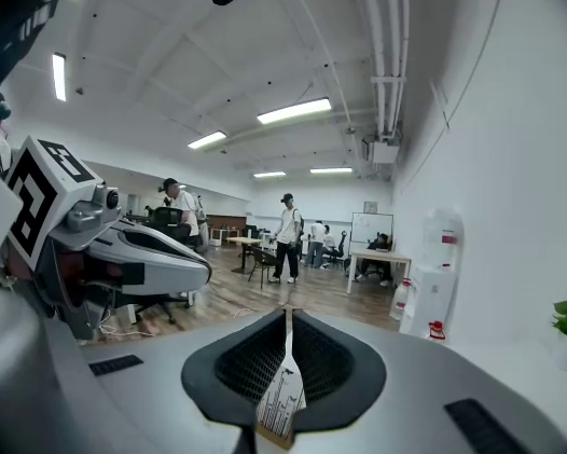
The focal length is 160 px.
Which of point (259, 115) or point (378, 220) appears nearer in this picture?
point (259, 115)

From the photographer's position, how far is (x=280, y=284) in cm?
279.8

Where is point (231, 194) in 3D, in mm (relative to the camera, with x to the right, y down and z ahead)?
(-1750, -1076, 5328)

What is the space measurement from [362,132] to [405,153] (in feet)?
3.154

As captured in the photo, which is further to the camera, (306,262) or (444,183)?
(306,262)

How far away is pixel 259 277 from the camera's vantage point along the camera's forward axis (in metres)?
3.069

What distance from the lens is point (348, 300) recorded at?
86.51 inches

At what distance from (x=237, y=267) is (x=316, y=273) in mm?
1763

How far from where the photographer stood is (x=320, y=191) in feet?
16.713

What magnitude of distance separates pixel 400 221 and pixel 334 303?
225.0cm

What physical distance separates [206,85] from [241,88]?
2.171 feet

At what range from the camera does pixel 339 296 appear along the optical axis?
93.56 inches

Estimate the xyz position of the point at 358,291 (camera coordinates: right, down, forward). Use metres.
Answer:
(1.273, 1.116, 2.532)

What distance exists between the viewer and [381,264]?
10.387ft

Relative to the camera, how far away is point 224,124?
3.348m

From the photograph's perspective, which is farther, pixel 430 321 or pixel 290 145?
pixel 290 145

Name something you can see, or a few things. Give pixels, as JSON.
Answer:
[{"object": "card", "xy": [278, 403]}]

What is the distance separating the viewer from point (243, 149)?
4283 mm
